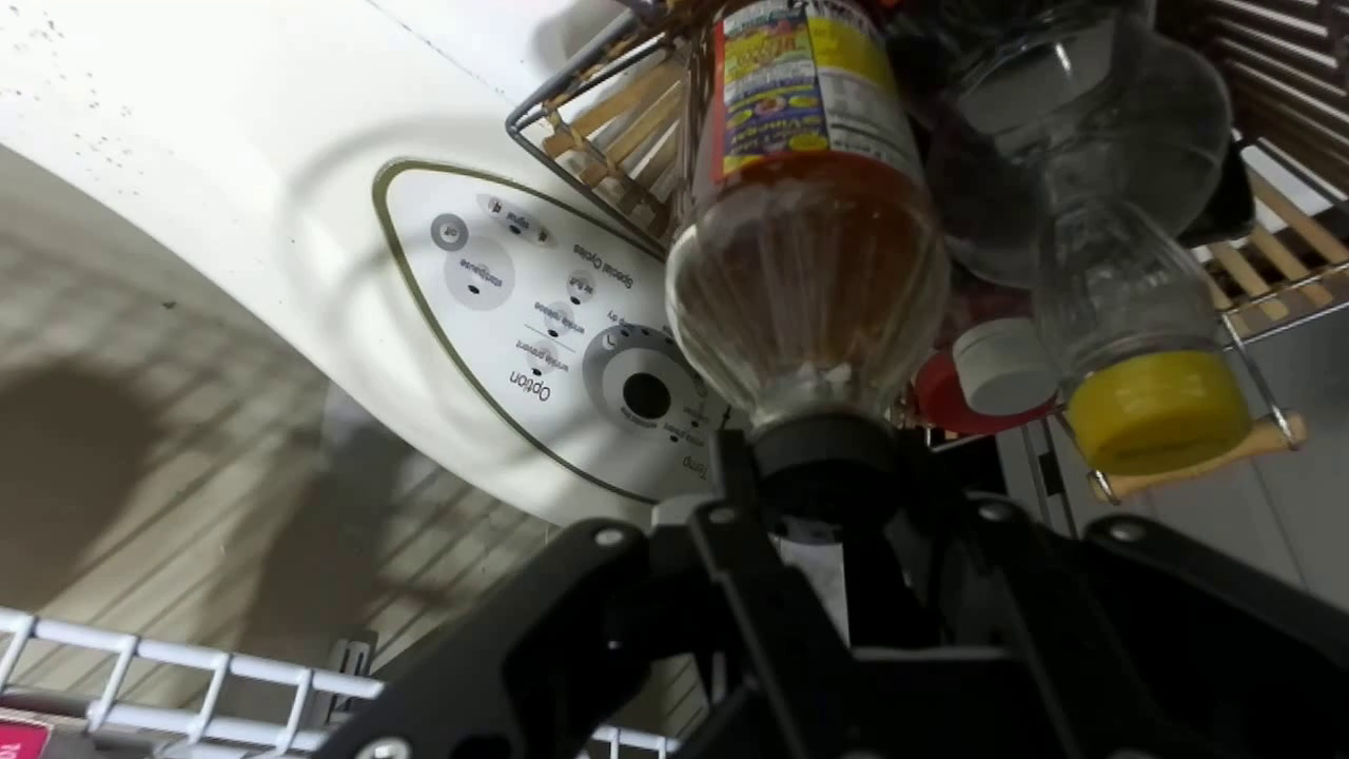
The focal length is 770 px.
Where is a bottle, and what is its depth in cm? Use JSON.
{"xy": [807, 259], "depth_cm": 18.3}
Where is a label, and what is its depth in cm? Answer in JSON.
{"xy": [807, 96], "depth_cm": 20.6}
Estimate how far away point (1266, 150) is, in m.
0.381
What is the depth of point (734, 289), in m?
0.189
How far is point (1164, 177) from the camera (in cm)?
26.0
